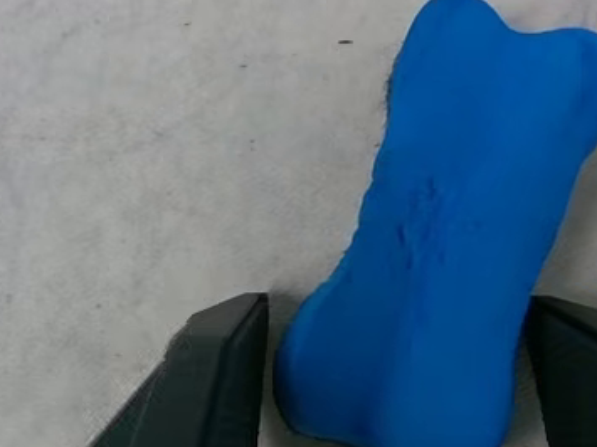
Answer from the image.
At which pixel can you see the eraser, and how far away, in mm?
(451, 232), 91 mm
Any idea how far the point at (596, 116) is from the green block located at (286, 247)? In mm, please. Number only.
Not found
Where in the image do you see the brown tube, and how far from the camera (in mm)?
Not in this picture
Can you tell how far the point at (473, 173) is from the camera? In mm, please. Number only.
94
